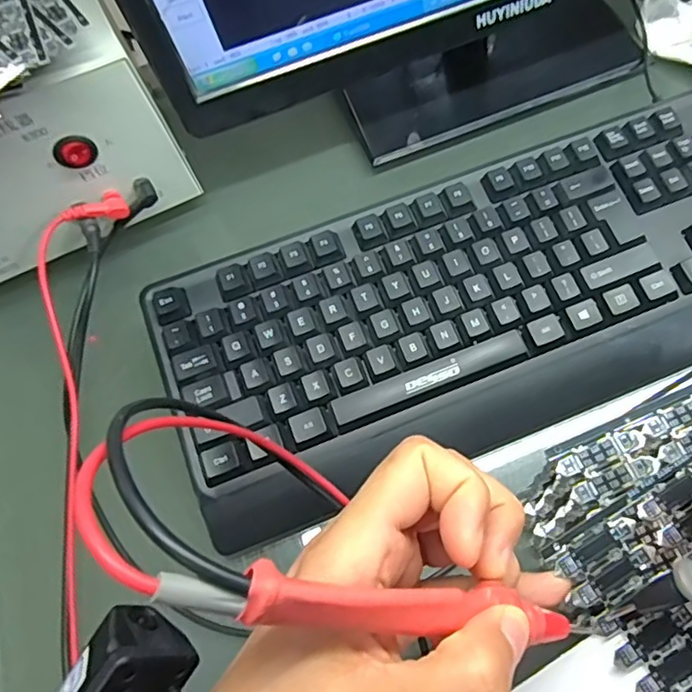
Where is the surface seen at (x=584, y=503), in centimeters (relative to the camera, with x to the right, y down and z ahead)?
(9.1, 5.9, 21.2)

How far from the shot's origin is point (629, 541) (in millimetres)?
203

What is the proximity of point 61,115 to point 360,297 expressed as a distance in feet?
0.623

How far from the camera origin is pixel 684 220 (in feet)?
1.108

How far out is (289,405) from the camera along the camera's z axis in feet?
1.074

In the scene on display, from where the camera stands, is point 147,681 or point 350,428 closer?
point 147,681

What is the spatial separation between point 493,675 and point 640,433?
117 millimetres

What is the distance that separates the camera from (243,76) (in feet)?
1.195

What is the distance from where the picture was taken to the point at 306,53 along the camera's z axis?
36.3 cm

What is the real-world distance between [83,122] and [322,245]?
14.8 cm

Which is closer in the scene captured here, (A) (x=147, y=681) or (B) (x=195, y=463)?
(A) (x=147, y=681)

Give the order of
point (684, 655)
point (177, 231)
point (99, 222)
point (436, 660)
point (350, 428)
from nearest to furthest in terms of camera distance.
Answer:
point (436, 660), point (684, 655), point (350, 428), point (99, 222), point (177, 231)

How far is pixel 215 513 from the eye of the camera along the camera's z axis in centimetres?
32.7

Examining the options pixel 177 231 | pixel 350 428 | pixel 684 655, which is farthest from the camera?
pixel 177 231

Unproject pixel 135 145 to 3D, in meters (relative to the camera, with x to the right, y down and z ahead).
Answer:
(-0.124, -0.122, 0.382)

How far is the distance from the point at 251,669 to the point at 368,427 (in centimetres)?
17.5

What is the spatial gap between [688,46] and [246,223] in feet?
1.194

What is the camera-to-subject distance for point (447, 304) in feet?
1.102

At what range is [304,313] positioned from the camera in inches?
13.61

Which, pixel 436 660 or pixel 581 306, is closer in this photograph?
pixel 436 660

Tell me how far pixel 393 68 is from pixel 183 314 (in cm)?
25.7

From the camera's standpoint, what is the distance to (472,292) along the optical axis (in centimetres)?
33.6

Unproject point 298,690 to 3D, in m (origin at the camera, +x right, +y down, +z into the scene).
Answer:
(-0.011, 0.089, 0.155)
